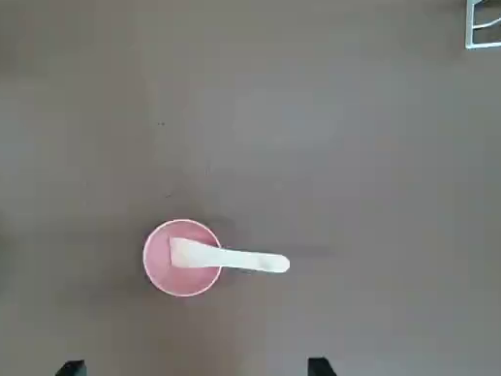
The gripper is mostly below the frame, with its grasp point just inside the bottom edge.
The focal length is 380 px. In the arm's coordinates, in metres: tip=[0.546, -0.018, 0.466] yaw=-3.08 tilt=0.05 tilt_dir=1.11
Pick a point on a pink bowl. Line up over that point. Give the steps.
Pink bowl: at (175, 281)
Going straight down, the gripper lands at: (223, 219)
Offset right in the picture ~ -0.076 m
Offset up in the picture ~ -0.094 m
Picture right, in the arm's axes = (cos(yaw), sin(yaw)) = (cos(-3.08), sin(-3.08)) = (-0.998, -0.062)
Picture up, in the arm's axes = (-sin(yaw), cos(yaw)) = (0.062, -0.998)
Move = offset right * picture right + offset up * picture up = -0.076 * (-0.998, -0.062) + (-0.094) * (0.062, -0.998) = (0.070, 0.099) m
New position = tip + move = (0.546, -0.018) + (0.070, 0.099) = (0.616, 0.081) m
Distance to move = sqrt(0.070**2 + 0.099**2) = 0.121 m
Lined up to begin with (within 0.02 m)? 0.121 >= 0.02, so no
